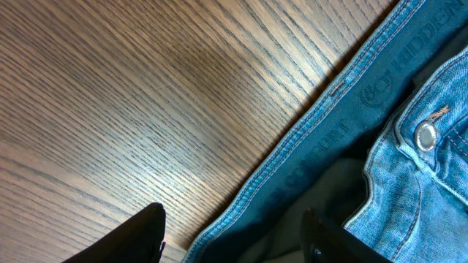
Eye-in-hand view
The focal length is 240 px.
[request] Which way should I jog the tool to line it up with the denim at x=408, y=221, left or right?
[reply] The denim at x=408, y=221? right.
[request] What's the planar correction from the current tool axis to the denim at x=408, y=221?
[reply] The gripper should go 9.5 cm to the right and 2.7 cm down.
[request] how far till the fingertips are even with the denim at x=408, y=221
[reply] 2.2 cm ahead.
